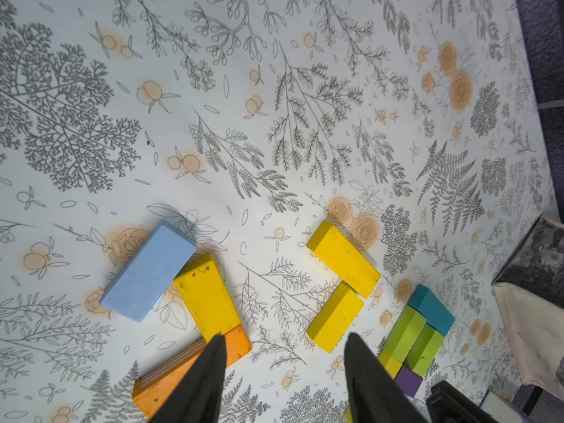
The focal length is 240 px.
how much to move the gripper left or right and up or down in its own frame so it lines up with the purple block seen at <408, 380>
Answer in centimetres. The sideways and vertical offset from the gripper's axis to the purple block seen at <408, 380> is 16.7 cm to the right and 23.8 cm down.
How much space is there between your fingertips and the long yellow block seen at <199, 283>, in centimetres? My estimate: 9.9 cm.
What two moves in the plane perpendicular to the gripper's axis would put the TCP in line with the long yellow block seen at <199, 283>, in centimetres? It's 6.0 cm to the left and 3.5 cm down.
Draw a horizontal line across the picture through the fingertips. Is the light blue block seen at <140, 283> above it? Yes.
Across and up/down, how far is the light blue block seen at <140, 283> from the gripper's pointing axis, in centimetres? Aligning the claw with the light blue block seen at <140, 283> in the end effector's frame takes 9.3 cm to the left and 2.3 cm down.
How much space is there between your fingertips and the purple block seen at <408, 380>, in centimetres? My estimate: 31.5 cm.
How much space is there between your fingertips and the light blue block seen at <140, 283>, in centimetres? My estimate: 11.2 cm.
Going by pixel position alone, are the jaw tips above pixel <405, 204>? No.
